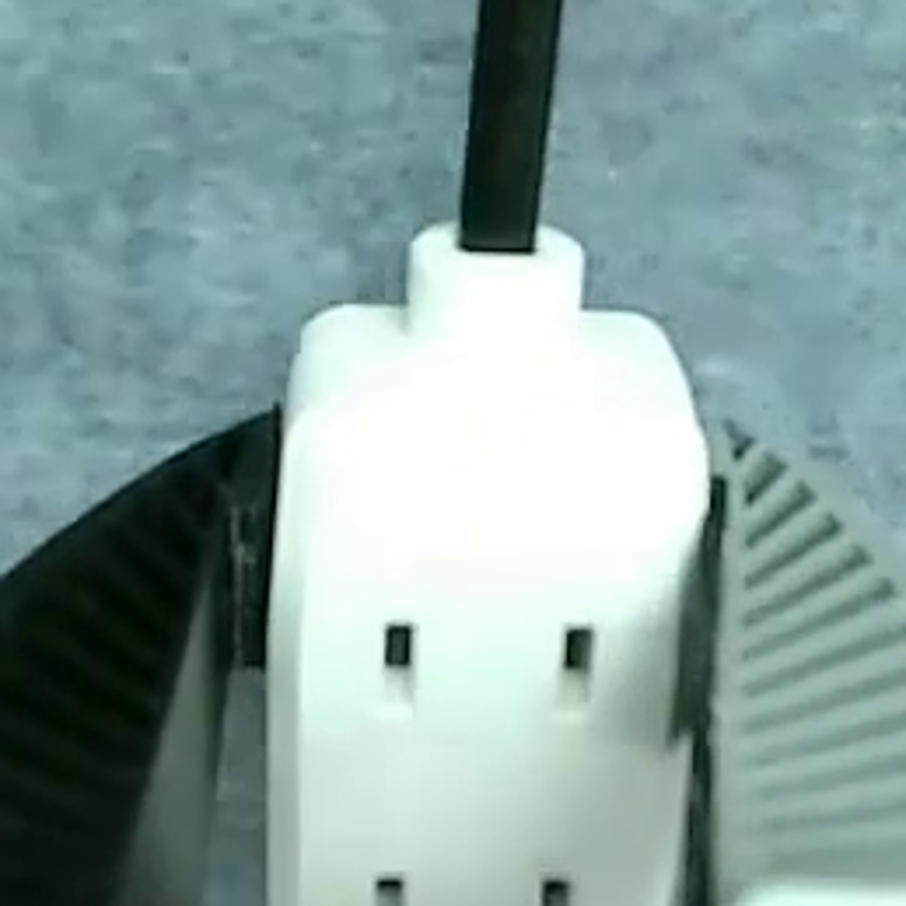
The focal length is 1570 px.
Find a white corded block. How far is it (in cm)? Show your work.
Position in the image: (494, 453)
Edges: (274, 597), (679, 624)
Apparent size = √((679 - 274)² + (624 - 597)²) = 406 px
Actual size ≈ 2.8 cm
Distance from the camera = focal length · actual size / apparent size = 1570 · 2.8 / 406 = 10.8 cm
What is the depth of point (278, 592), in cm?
10.8
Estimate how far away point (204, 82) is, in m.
0.114
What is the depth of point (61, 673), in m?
0.098
